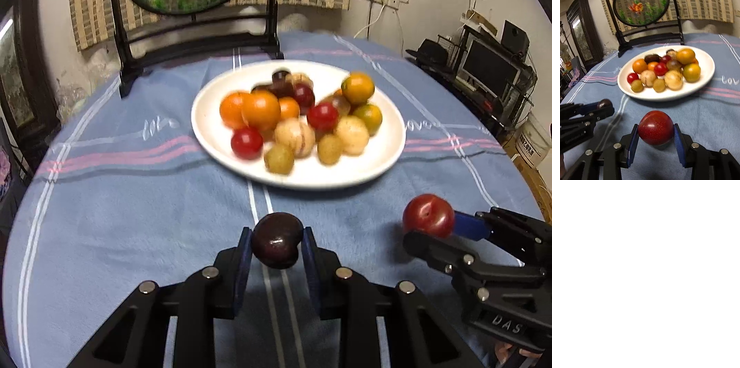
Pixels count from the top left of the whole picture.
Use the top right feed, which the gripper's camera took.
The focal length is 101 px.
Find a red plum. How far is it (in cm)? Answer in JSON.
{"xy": [655, 127], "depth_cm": 9.8}
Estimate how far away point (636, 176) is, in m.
0.114
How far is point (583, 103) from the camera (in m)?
0.272
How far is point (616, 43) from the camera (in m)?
1.241
